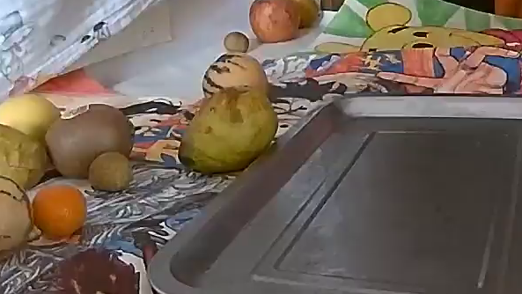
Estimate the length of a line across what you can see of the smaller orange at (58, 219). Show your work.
True size: about 3.3 cm
Edges: (58, 185), (58, 241)
Size in the image = 241 - 185 = 56 px
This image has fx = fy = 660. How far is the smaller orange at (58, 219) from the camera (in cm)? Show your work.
Depth = focal length * true size / size in the image = 660 * 3.3 / 56 = 38.9 cm
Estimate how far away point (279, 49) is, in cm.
75.7
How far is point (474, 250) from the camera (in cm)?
31.5
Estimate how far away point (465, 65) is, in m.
0.549
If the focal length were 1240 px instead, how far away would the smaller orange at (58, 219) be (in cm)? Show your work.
Depth = focal length * true size / size in the image = 1240 * 3.3 / 56 = 73.1 cm
